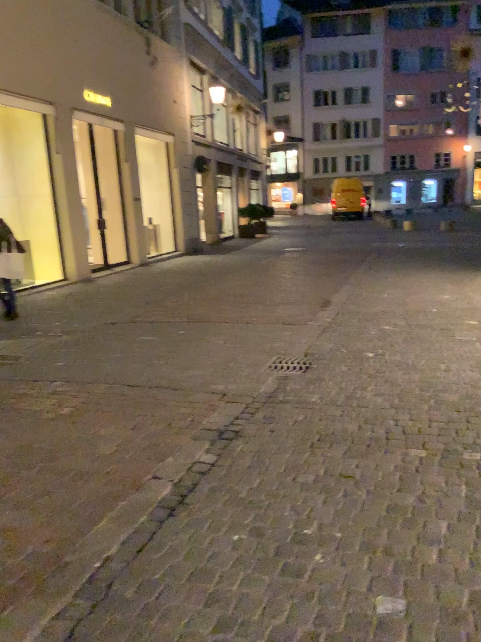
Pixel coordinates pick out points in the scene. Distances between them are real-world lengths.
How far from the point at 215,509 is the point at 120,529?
0.43m

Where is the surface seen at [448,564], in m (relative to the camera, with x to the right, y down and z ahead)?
(0.75, 0.90, 1.91)

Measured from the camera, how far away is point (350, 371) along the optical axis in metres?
4.27

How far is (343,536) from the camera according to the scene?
2.12m

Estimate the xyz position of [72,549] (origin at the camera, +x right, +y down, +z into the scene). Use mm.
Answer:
(-687, 968, 2184)

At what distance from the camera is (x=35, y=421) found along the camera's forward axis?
3559 millimetres

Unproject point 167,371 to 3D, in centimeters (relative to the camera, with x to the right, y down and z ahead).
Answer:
(-62, 49, 458)

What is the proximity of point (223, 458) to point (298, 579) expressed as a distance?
1078 millimetres

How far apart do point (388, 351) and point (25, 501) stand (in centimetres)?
323

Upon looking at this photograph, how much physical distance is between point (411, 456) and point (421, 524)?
0.63 meters

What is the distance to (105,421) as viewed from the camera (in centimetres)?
351

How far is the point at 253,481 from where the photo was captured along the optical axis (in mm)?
2641

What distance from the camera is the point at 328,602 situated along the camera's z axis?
1.77 m

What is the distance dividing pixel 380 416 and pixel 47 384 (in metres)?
2.66

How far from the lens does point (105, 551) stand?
7.08 feet

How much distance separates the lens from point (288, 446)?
3012 mm

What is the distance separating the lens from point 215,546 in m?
2.13
